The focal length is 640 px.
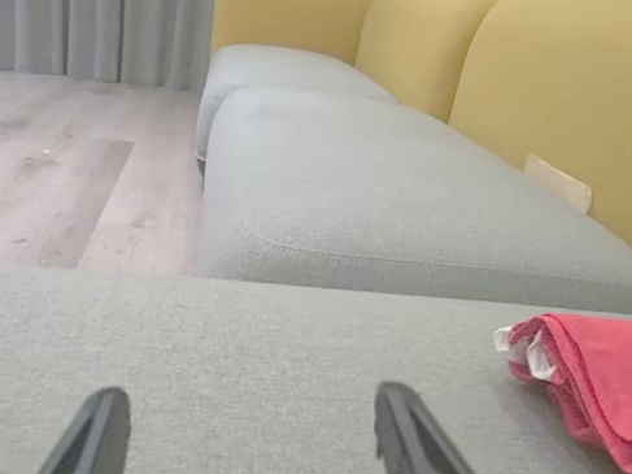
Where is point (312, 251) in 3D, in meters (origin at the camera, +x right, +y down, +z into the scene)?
(-0.005, 0.017, 0.709)

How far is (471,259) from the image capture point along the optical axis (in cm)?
74.5

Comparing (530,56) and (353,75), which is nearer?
(530,56)

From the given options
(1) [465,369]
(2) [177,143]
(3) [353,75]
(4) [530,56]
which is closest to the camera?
(1) [465,369]

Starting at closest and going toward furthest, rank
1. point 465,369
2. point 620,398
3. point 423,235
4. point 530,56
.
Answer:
1. point 620,398
2. point 465,369
3. point 423,235
4. point 530,56

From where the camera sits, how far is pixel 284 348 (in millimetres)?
388

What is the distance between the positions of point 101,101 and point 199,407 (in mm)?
3049

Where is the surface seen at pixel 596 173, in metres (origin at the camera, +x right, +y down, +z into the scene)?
(0.443, -0.096, 1.086)

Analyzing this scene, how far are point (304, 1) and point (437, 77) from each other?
1231 millimetres

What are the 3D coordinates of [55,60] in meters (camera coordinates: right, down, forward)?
(-1.469, -0.990, 3.627)

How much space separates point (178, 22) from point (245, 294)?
3.524m

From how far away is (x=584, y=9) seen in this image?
1271mm

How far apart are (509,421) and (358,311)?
15.1 cm

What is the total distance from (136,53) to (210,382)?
3.686m

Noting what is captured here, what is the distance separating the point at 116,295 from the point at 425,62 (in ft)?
5.502

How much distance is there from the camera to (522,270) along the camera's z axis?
75.1cm

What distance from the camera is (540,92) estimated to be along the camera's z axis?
4.339ft

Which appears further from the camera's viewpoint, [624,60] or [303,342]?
[624,60]

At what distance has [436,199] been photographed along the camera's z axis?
85.0 cm

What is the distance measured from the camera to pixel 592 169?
1102 millimetres

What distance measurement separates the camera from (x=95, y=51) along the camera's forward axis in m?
3.655

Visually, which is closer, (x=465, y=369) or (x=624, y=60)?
(x=465, y=369)

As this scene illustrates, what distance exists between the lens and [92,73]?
3690 millimetres
